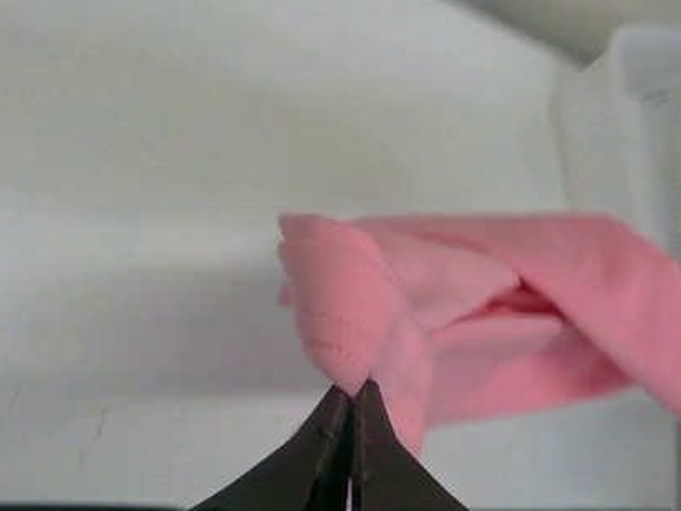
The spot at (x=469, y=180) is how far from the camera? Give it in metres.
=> Roughly 0.641 m.
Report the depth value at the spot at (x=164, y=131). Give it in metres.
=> Roughly 0.460 m.
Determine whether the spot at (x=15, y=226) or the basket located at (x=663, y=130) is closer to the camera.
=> The spot at (x=15, y=226).
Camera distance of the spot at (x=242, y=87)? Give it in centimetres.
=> Roughly 50.0 cm.
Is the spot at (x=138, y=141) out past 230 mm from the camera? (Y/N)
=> Y.
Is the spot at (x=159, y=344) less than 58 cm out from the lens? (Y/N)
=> Y.
